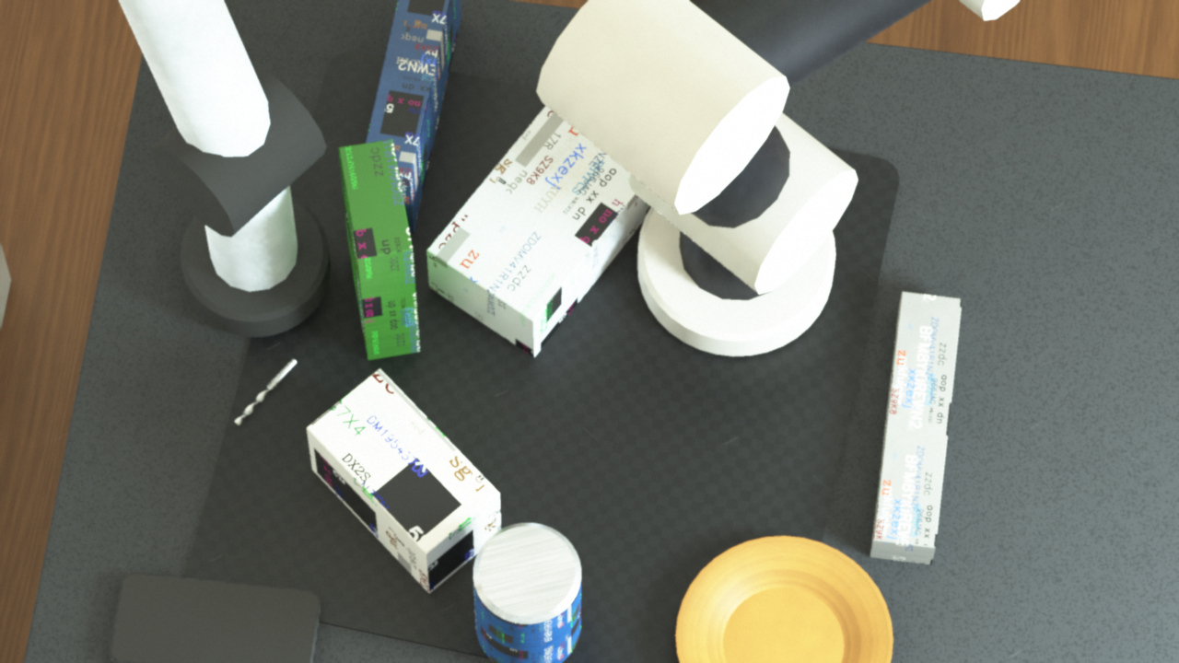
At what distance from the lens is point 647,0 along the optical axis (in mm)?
2682

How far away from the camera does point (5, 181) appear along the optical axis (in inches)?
152.92

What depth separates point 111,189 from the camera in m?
3.882

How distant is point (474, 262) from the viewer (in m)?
3.053

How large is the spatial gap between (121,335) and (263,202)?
0.233 m

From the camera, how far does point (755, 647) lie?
118.09 inches

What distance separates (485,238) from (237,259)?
180mm

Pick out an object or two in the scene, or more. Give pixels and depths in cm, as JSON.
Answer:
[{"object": "box", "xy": [916, 428], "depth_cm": 303.8}]

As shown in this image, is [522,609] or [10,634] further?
[10,634]

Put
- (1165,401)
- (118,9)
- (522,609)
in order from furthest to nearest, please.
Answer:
(118,9)
(1165,401)
(522,609)

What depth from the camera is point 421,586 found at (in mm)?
3021

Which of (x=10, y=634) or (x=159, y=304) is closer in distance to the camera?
(x=159, y=304)

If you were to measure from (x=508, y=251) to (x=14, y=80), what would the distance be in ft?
3.298

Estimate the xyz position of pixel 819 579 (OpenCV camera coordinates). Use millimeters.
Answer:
(163, 176, 3015)

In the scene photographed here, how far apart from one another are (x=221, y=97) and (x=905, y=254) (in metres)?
0.565

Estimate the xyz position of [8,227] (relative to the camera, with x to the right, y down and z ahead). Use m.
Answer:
(-0.527, -0.094, 3.865)

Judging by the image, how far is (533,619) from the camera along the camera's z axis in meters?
2.896

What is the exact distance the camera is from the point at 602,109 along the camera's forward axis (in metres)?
2.675
